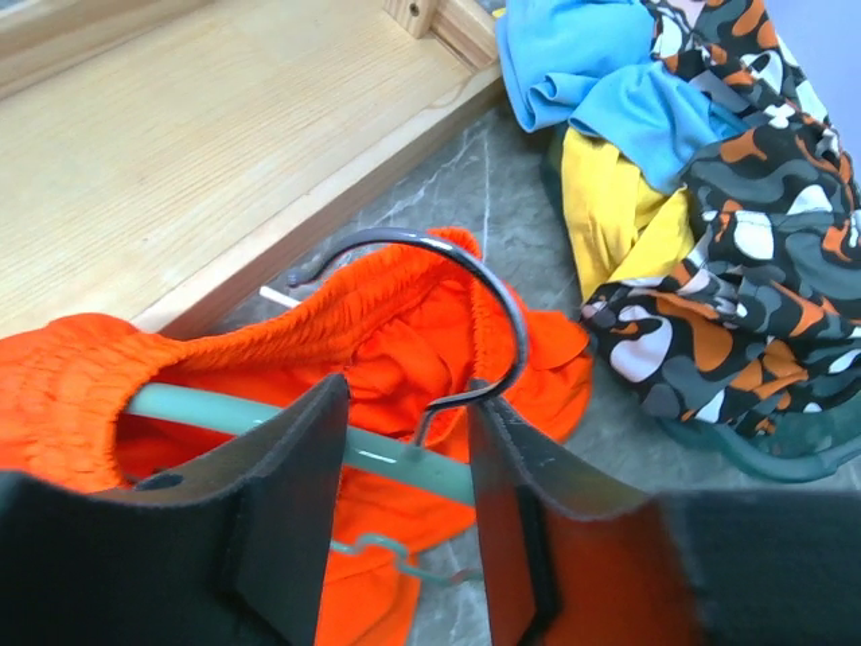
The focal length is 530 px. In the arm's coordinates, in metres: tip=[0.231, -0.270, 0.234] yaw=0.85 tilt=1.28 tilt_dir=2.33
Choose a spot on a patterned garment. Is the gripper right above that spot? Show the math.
Patterned garment: pixel (728, 342)
Spot straight below the gripper: (319, 473)
Error right in the picture ≈ 0.221 m
Error up in the picture ≈ 0.072 m
Picture right, in the arm's axes = (cos(yaw), sin(yaw)) = (cos(0.85), sin(0.85)) = (0.660, 0.751)
Picture up, in the arm's axes = (-sin(yaw), cos(yaw)) = (-0.751, 0.660)
Move = error right · picture right + error up · picture up = 0.221 · (0.660, 0.751) + 0.072 · (-0.751, 0.660) = (0.092, 0.213) m
Goal = tip + move = (0.231, -0.270) + (0.092, 0.213) = (0.323, -0.057) m
Distance to move = √(0.092² + 0.213²) = 0.232 m
Lined up (within 0.02 m)? 0.232 ≥ 0.02, so no
